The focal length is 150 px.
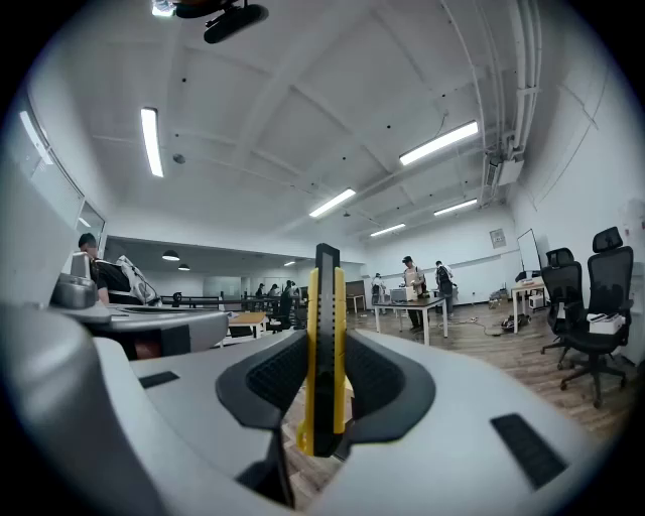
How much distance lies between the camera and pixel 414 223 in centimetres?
485.6

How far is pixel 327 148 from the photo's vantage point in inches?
99.34

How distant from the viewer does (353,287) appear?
6587 millimetres

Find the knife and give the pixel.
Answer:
[325,344]

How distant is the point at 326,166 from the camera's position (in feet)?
9.71

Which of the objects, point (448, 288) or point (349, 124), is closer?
point (349, 124)

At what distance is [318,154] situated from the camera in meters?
2.66

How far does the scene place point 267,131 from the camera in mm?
2092

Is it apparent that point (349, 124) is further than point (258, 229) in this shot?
No

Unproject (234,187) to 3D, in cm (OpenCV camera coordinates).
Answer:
(-219.8, -165.6, 318.2)

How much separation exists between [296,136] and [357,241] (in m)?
4.78

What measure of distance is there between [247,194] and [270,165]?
44.42 inches

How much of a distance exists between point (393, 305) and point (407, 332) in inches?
41.03

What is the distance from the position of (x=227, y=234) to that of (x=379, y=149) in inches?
143.23

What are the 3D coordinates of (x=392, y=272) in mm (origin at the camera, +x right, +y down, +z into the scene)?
(2633, 630, 5718)

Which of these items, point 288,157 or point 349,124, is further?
point 288,157

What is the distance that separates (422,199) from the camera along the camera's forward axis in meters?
3.88

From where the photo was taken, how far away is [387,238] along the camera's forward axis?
19.536 ft
